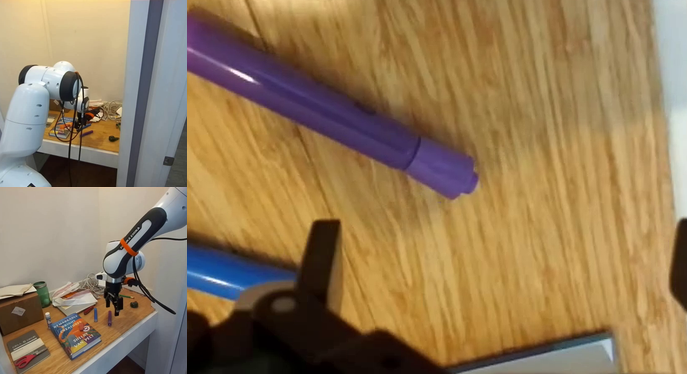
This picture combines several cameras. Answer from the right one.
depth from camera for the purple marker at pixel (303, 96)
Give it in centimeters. Along the camera's viewing axis, the purple marker at pixel (303, 96) is 21.8 cm out.
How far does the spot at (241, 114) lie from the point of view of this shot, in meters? The spot at (241, 114) sits 0.232 m from the camera.
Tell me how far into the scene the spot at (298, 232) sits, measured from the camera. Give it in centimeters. The depth of the spot at (298, 232) is 25.6 cm.
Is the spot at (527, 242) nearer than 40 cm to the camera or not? Yes.
